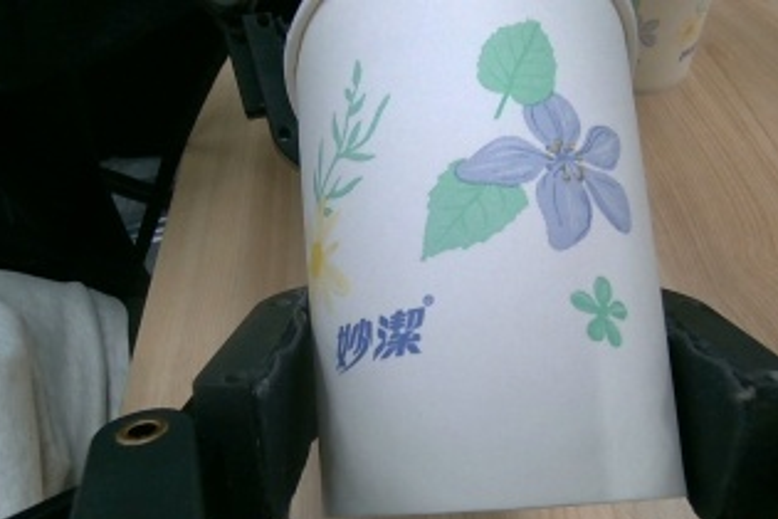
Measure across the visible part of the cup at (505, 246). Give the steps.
Actual span: about 5.4 cm
Edges: (310, 265), (652, 233)
Span in pixels = sqrt((652 - 310)^2 + (265 - 233)^2) = 343 px
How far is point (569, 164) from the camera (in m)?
0.076
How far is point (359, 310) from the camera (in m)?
0.078
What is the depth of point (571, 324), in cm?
7.2
